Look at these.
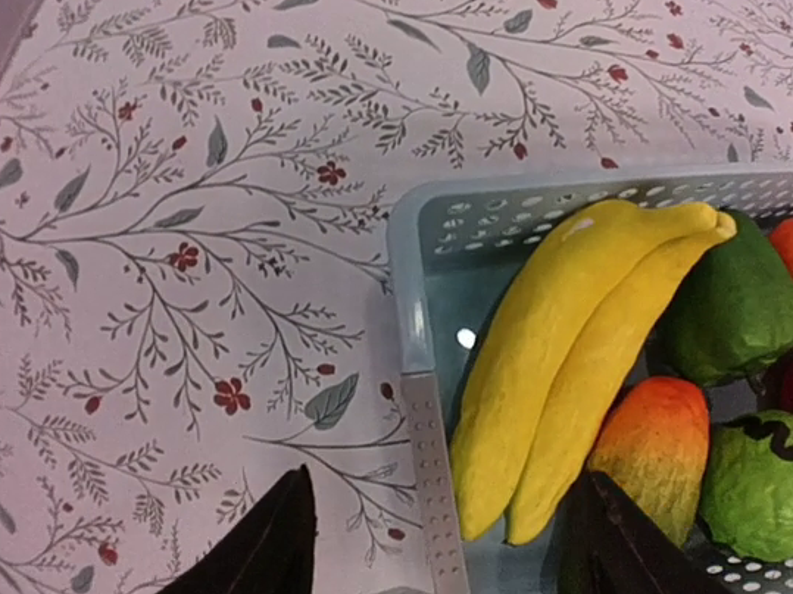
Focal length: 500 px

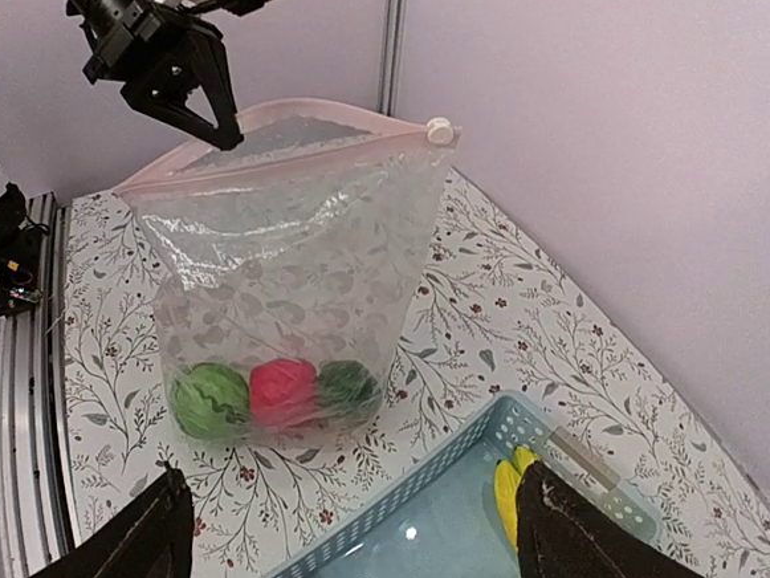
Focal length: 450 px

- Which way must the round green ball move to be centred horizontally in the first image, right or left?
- left
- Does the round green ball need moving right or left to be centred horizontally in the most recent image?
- right
